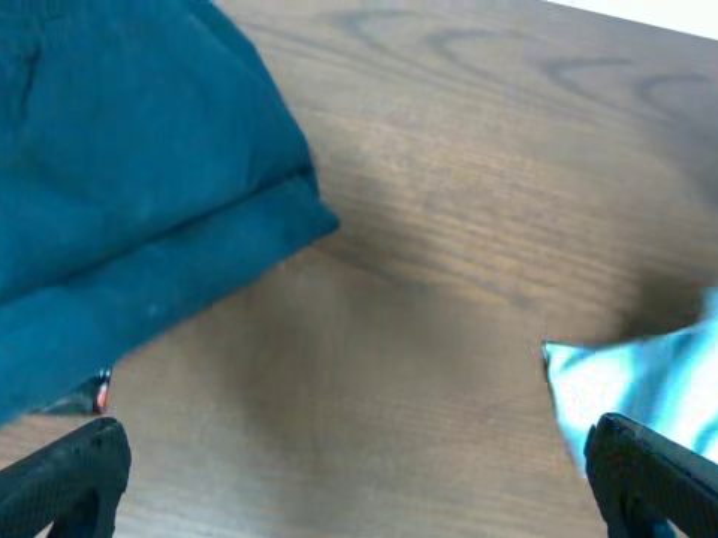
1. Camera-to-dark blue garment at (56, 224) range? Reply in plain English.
I'd say 206 mm.
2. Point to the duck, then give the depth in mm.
I can't see the duck here.
